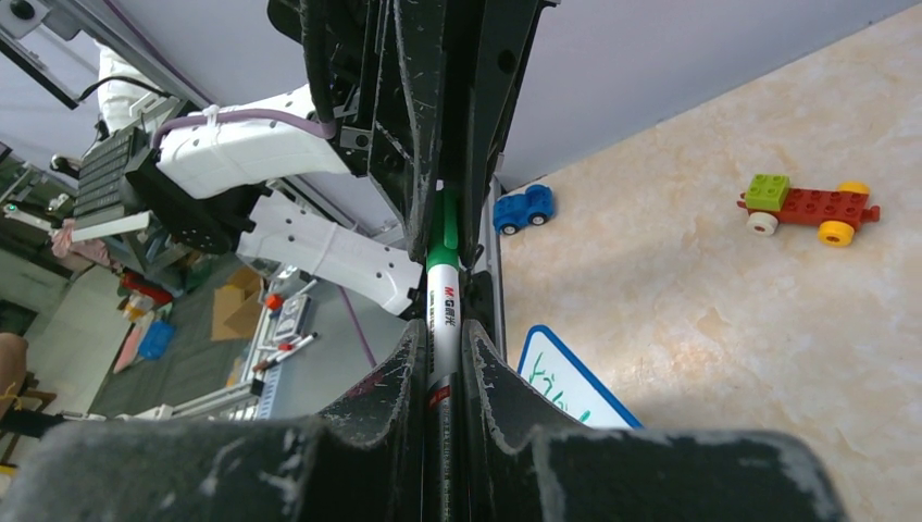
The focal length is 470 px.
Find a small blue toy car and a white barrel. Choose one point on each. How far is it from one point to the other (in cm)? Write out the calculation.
Small blue toy car: at (523, 208), depth ~ 70.2 cm
White barrel: at (443, 310), depth ~ 13.8 cm
Offset across the image ~ 13.8 cm
Depth offset = 70.2 - 13.8 = 56.4 cm
Total distance = sqrt(offset across the image**2 + depth offset**2) = sqrt(13.8**2 + 56.4**2) = 58.1 cm
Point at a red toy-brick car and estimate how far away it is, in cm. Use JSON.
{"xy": [809, 208], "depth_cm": 46.0}
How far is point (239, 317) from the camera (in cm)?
232.0
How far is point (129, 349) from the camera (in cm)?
358.0
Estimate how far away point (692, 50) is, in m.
0.645
